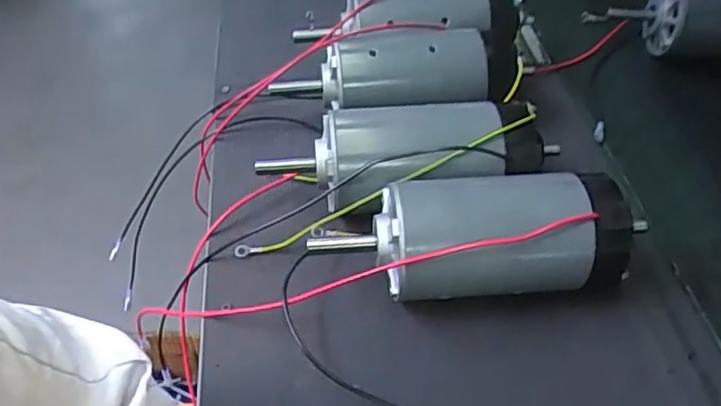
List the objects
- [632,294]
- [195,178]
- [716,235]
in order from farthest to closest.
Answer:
[195,178]
[716,235]
[632,294]

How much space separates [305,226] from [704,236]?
30.8 cm

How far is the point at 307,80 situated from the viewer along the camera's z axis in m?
0.545

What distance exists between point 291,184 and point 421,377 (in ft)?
0.636

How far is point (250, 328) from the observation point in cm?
43.1

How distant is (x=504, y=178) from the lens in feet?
1.424

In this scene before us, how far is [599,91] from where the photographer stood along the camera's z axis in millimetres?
623

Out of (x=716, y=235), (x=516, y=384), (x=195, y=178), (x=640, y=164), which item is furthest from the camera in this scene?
(x=195, y=178)

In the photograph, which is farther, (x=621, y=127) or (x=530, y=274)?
(x=621, y=127)

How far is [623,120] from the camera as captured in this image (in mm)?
592

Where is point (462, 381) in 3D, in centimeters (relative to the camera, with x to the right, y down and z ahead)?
(6.5, 11.2, 40.0)

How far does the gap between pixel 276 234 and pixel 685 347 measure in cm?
29.3

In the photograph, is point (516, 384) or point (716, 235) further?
point (716, 235)

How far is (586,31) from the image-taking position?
706 millimetres

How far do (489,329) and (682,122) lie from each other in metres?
0.324

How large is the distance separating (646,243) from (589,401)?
0.144m

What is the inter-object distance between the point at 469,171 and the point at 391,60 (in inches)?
5.37

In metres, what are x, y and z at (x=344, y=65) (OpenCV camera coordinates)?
(-0.013, -0.113, 0.523)

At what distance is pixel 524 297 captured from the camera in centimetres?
42.8

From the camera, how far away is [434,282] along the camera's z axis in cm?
41.4

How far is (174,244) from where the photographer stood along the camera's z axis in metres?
0.658

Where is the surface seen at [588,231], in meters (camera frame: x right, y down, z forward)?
(0.144, 0.018, 0.401)

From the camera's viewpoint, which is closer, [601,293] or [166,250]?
[601,293]
